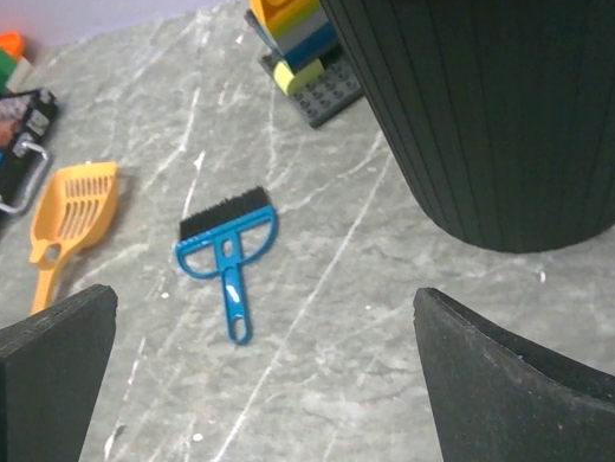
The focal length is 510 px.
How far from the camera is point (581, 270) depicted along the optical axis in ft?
1.219

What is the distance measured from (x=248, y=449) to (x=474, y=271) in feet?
0.718

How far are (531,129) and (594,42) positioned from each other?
6.0 cm

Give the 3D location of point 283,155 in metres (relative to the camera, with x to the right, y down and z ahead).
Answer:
(-0.026, -0.077, 0.530)

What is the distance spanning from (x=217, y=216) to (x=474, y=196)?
26.7cm

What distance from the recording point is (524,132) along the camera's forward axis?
0.264 m

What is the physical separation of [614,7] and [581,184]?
136 millimetres

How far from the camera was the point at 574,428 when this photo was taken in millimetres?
69

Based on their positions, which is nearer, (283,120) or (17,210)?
(283,120)

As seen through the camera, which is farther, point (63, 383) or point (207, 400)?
point (207, 400)

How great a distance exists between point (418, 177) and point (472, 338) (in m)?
0.271

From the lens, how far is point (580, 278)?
0.369 meters

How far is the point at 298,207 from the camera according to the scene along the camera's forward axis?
489 millimetres

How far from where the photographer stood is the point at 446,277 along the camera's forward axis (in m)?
0.404

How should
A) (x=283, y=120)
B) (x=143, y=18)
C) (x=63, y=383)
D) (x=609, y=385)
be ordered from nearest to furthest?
(x=609, y=385) → (x=63, y=383) → (x=283, y=120) → (x=143, y=18)

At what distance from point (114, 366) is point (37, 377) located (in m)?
0.402

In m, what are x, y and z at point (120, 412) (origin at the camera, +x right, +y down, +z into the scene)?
(-0.166, 0.160, 0.443)

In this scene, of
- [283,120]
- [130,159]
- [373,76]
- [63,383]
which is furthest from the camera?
[130,159]

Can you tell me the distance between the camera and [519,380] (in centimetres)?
8.5

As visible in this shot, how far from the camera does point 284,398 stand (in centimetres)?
39.9

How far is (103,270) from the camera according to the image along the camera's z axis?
53.9 centimetres

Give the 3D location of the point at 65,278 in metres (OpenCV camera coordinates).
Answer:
(-0.268, 0.053, 0.553)

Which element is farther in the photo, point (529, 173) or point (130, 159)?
point (130, 159)
